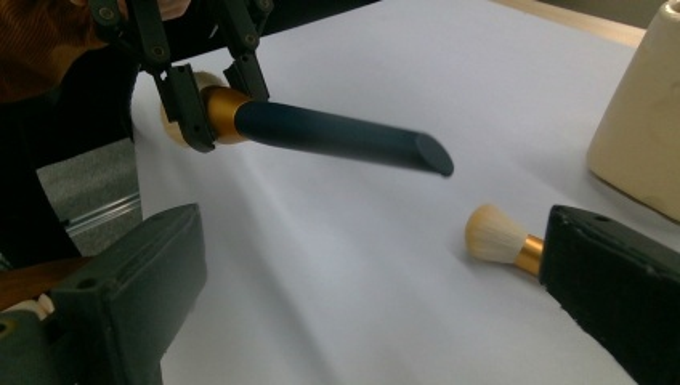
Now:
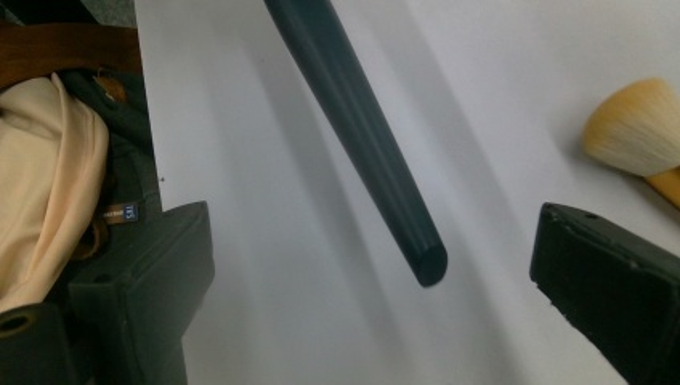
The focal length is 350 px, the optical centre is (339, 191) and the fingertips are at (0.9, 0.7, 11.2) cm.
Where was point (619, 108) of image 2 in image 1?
[474, 221]
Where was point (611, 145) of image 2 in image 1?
[481, 244]
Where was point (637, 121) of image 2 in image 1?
[484, 226]
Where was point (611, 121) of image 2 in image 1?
[473, 229]
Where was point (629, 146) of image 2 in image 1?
[490, 242]
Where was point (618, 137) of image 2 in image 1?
[480, 238]
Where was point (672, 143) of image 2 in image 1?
[509, 235]
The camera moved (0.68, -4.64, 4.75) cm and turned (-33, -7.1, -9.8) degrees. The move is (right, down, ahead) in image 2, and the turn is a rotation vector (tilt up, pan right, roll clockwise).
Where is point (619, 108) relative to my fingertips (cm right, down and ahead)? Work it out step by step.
In image 1: (474, 221)
Lens distortion: small
With the camera's turn undone = (474, 221) rotated by (33, 7.1, 9.8) degrees = (557, 33)
Shift in y = 33 − 108 = -75 px
Pixels from centre = 33 − 191 = -158 px
Depth = (focal length × move down − pixels from centre × move ahead) / shift = (350 × (-4.64) − (-158) × 4.75) / (-75) = (-1624 − (-750.5)) / (-75) = -873.5 / (-75) = 11.6 cm
Right of the camera = (x − centre x) × depth / focal length = (619 − 339) × 11.6 / 350 = 9.3 cm
Down from the camera = (y − centre y) × depth / focal length = (108 − 191) × 11.6 / 350 = -2.8 cm
From the fingertips = (right, down, depth) − fingertips = (9.3, -2.8, 11.6) − (0.9, 0.7, 11.2) = (8.4, -3.5, 0.4) cm
Between the fingers? no
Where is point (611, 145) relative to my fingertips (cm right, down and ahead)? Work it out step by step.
In image 1: (481, 244)
Lens distortion: small
With the camera's turn undone = (481, 244) rotated by (33, 7.1, 9.8) degrees = (553, 62)
Shift in y = 62 − 145 = -83 px
Pixels from centre = 62 − 191 = -129 px
Depth = (focal length × move down − pixels from centre × move ahead) / shift = (350 × (-4.64) − (-129) × 4.75) / (-83) = (-1624 − (-612.75)) / (-83) = -1011.25 / (-83) = 12.2 cm
Right of the camera = (x − centre x) × depth / focal length = (611 − 339) × 12.2 / 350 = 9.5 cm
Down from the camera = (y − centre y) × depth / focal length = (145 − 191) × 12.2 / 350 = -1.6 cm
From the fingertips = (right, down, depth) − fingertips = (9.5, -1.6, 12.2) − (0.9, 0.7, 11.2) = (8.6, -2.3, 1.0) cm
Between the fingers? no
